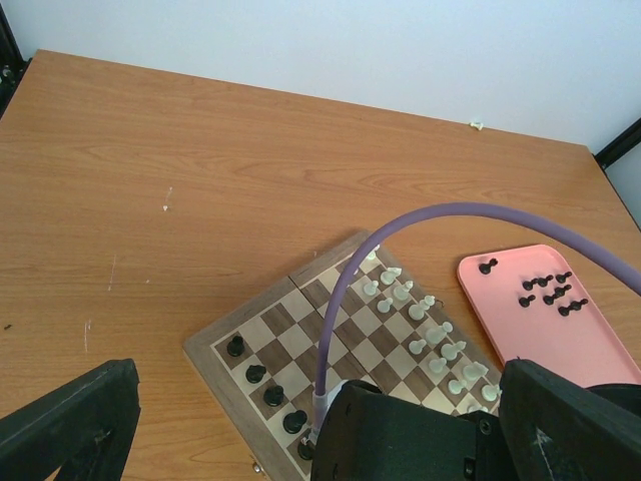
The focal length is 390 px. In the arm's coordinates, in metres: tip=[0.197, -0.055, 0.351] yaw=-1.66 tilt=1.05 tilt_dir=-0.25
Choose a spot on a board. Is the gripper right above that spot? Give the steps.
Board: at (278, 325)
Going straight down, the gripper lands at: (224, 475)
Error right in the image ≈ 0.039 m
Error up in the image ≈ 0.145 m
Image right, in the arm's axes = (cos(yaw), sin(yaw)) = (cos(-1.66), sin(-1.66)) = (-0.089, -0.996)
Image up, in the arm's axes = (-sin(yaw), cos(yaw)) = (0.996, -0.089)
Move = error right × image right + error up × image up = 0.039 × (-0.089, -0.996) + 0.145 × (0.996, -0.089) = (0.141, -0.052) m
New position = tip + move = (0.197, -0.055) + (0.141, -0.052) = (0.338, -0.107) m
Distance to move = √(0.141² + (-0.052)²) = 0.150 m
Lined up (within 0.02 m)? 0.150 ≥ 0.02, so no
